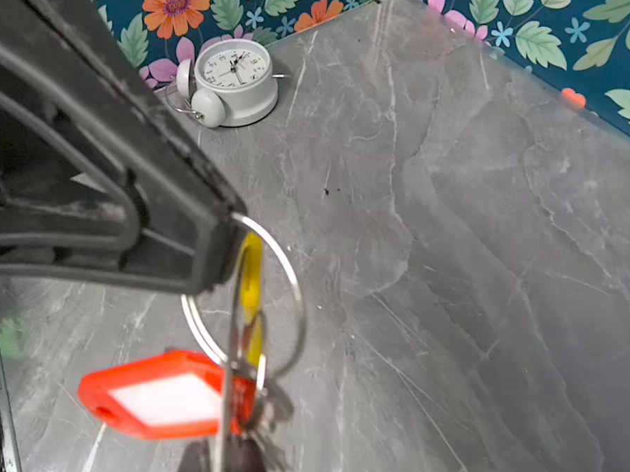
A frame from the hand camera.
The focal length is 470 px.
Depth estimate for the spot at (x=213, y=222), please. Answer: 7 cm
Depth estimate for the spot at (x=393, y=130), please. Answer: 62 cm
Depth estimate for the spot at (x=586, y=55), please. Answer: 65 cm
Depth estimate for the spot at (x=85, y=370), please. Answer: 42 cm
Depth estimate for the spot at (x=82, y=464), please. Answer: 38 cm
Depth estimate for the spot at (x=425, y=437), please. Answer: 42 cm
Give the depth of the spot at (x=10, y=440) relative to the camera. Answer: 38 cm
